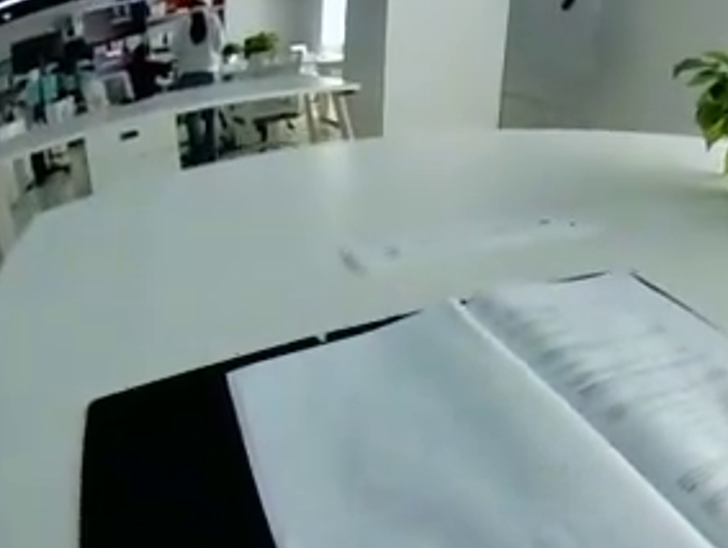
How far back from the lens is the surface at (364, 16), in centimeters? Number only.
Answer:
283.4
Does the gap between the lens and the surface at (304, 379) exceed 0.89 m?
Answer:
no
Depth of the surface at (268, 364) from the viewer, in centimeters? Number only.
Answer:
37.9
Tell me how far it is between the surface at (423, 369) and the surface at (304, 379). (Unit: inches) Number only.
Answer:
3.1
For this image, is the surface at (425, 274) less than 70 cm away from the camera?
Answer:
yes
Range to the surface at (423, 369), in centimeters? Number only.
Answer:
35.2
